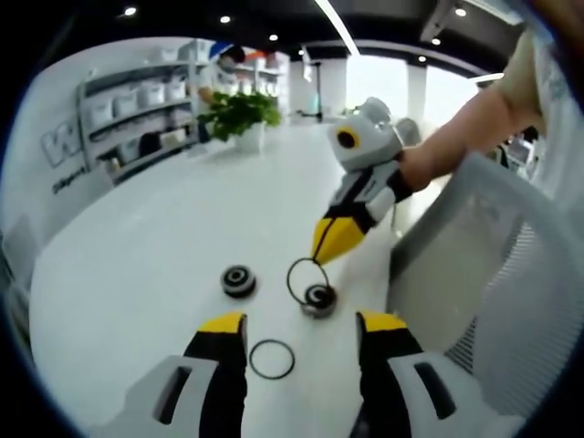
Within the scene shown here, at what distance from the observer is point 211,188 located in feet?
1.605

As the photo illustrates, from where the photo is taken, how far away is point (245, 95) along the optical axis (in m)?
0.668

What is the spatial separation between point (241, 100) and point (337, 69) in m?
4.973

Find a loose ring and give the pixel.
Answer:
(272, 359)

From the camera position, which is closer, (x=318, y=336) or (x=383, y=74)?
(x=318, y=336)

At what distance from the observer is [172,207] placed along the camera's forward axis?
411 millimetres

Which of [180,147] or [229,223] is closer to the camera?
[229,223]

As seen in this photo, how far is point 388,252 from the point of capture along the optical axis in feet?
0.873

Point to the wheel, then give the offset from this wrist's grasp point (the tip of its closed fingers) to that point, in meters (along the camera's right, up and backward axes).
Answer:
(318, 299), offset (0.018, -0.019, -0.073)

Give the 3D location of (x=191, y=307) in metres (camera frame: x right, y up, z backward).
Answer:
(-0.131, -0.103, -0.196)

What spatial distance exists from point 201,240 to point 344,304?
0.820 feet

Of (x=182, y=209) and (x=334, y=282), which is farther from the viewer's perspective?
(x=182, y=209)

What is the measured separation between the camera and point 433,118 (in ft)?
11.143

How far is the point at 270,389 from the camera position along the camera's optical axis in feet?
0.415

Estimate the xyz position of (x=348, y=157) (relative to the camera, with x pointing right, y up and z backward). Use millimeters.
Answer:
(58, 78, -211)

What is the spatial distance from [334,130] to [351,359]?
9.43 inches

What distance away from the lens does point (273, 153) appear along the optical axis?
2.457ft

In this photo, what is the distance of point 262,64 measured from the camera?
2.710 m

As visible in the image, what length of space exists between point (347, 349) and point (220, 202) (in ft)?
1.261
